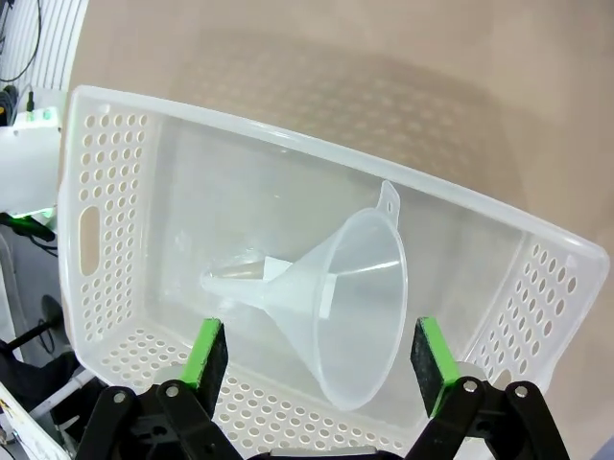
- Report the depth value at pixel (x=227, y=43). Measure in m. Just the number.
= 0.201
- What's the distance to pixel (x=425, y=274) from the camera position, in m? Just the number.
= 0.207
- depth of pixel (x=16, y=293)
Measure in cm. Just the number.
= 180.9
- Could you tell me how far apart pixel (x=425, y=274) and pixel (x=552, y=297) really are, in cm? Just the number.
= 8.3
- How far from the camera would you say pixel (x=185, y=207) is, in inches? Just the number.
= 9.6
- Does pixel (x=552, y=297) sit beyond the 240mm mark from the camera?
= no
